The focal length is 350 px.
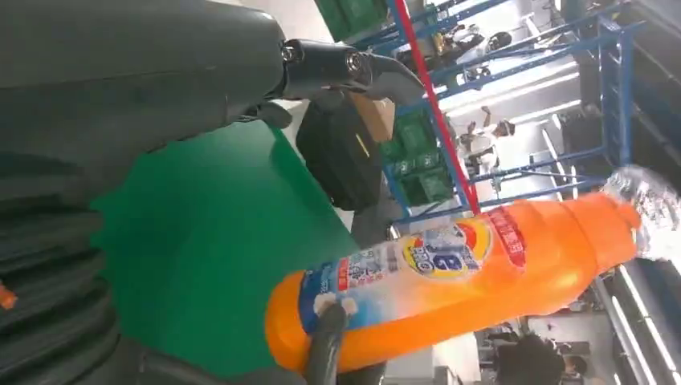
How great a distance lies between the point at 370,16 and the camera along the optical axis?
198.6 centimetres

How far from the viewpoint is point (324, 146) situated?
696 mm

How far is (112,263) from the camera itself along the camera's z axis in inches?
14.04

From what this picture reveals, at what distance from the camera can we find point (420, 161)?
2547 millimetres

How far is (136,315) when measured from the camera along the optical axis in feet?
1.190

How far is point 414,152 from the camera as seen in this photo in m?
2.532

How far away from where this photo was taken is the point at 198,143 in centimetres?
50.2

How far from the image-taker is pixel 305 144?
0.706 m
